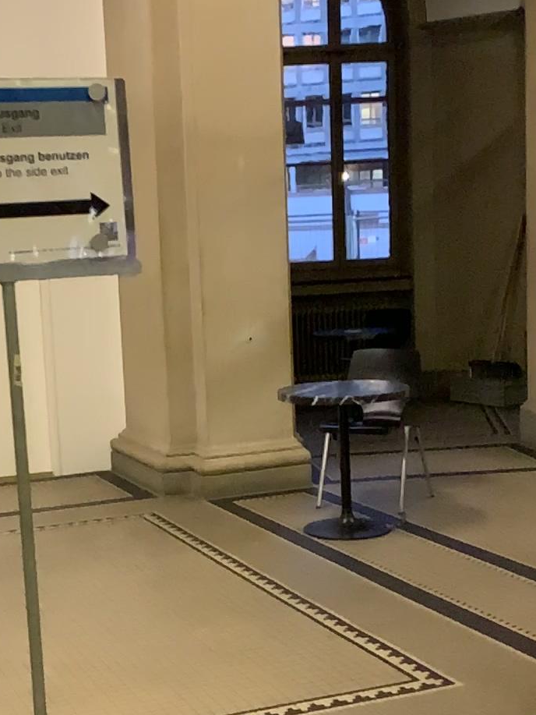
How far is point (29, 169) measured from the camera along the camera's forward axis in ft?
6.70

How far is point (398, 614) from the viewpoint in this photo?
186 inches

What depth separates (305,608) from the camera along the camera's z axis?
16.0ft

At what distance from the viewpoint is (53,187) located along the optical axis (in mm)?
2054

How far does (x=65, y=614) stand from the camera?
192 inches

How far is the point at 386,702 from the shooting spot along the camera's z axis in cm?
387

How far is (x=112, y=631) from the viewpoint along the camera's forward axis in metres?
4.67
